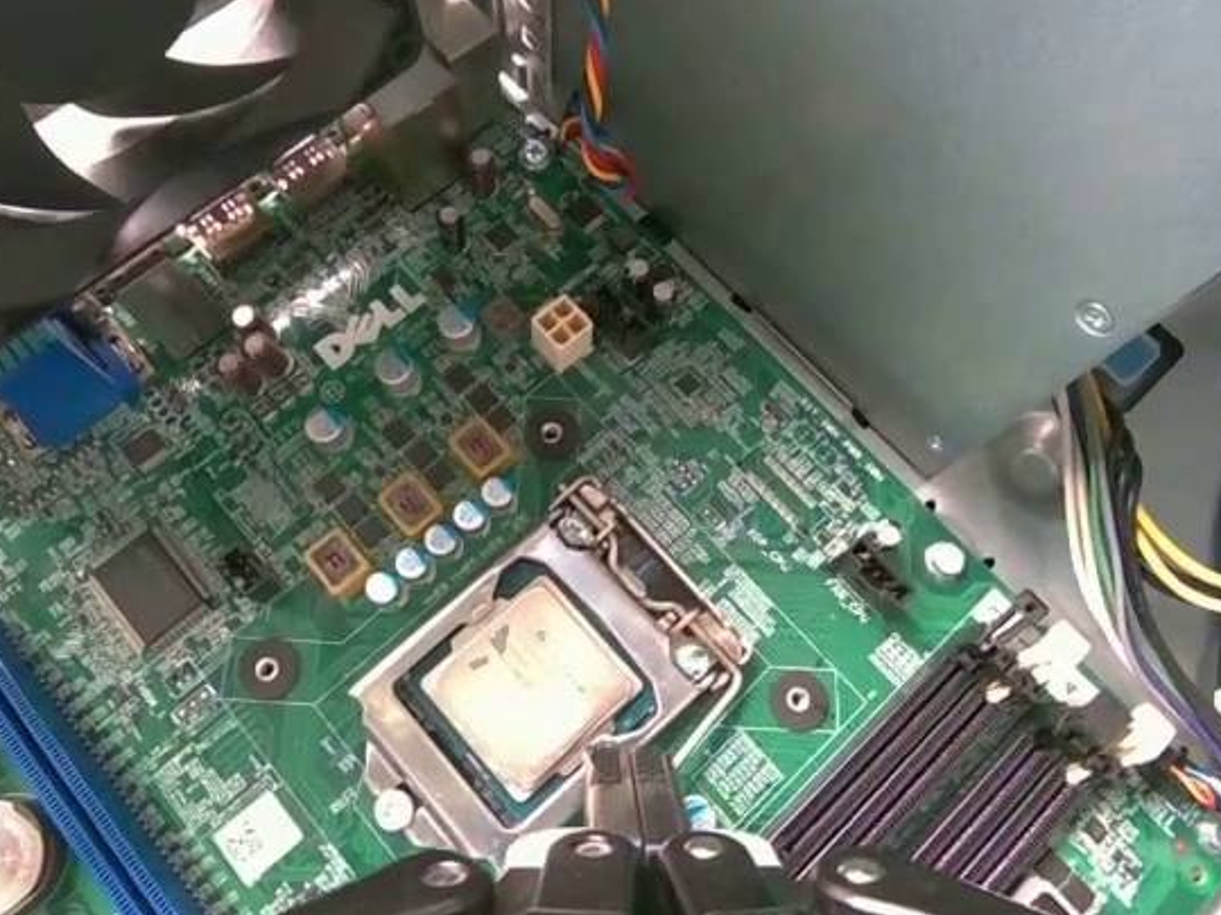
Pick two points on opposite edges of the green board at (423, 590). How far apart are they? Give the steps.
Actual span ≈ 16.0 cm
Edges: (162, 842), (722, 302)
Apparent span = sqrt((722 - 162)^2 + (842 - 302)^2) = 778 px
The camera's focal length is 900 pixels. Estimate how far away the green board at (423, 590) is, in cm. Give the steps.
Distance from the camera = focal length * actual span / apparent span = 900 * 16.0 / 778 = 18.5 cm
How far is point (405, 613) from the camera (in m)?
0.18
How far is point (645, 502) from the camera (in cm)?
19.2
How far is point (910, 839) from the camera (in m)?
0.17
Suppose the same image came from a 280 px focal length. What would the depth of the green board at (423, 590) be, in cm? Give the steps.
Distance from the camera = focal length * actual span / apparent span = 280 * 16.0 / 778 = 5.8 cm
